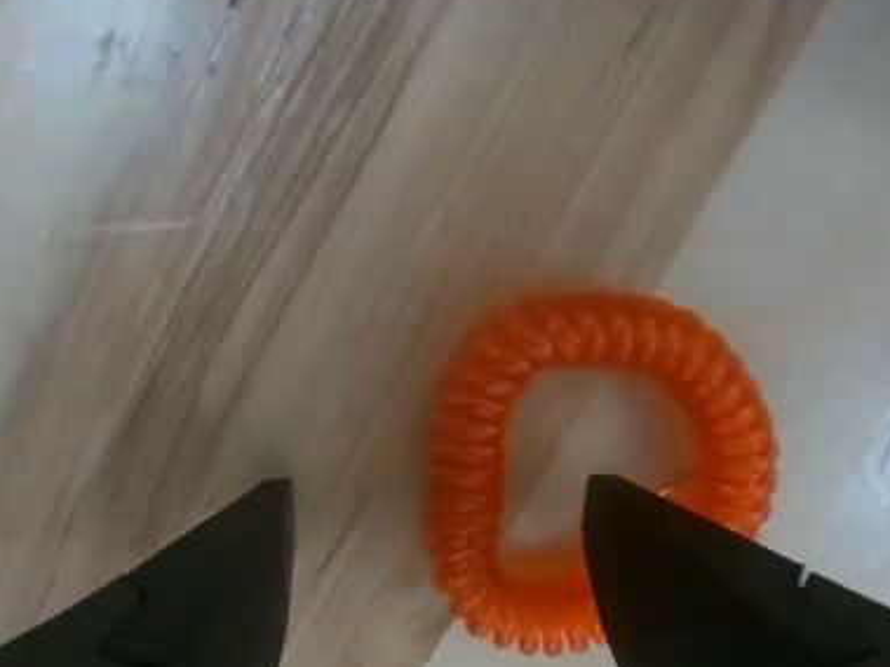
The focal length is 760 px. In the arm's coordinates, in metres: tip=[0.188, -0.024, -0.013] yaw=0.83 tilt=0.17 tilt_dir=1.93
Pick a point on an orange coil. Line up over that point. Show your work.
Orange coil: pixel (522, 593)
Going straight down, the gripper lands at: (448, 510)
Gap right in the image ≈ 0.011 m
Gap up in the image ≈ -0.013 m
Image right, in the arm's axes = (cos(yaw), sin(yaw)) = (cos(0.83), sin(0.83)) = (0.675, 0.738)
Image up, in the arm's axes = (-sin(yaw), cos(yaw)) = (-0.738, 0.675)
Move = gap right × image right + gap up × image up = 0.011 × (0.675, 0.738) + (-0.013) × (-0.738, 0.675) = (0.017, -0.001) m
New position = tip + move = (0.188, -0.024) + (0.017, -0.001) = (0.205, -0.025) m
Distance to move = √(0.017² + (-0.001)²) = 0.017 m
Lined up already (within 0.02 m)? 0.017 < 0.02, so yes
